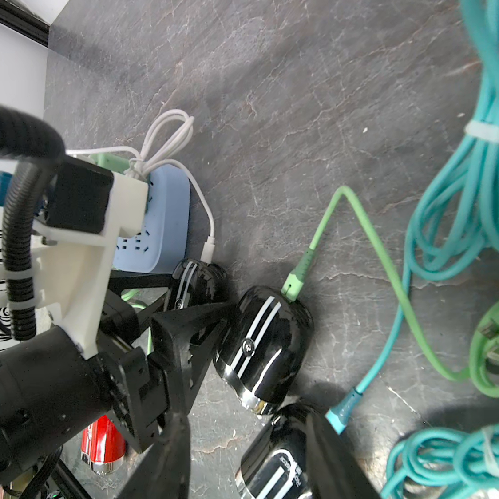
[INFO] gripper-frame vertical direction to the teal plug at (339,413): Down.
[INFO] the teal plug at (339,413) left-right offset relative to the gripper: Right 5.0 centimetres.
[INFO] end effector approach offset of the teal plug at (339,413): 4.9 centimetres.
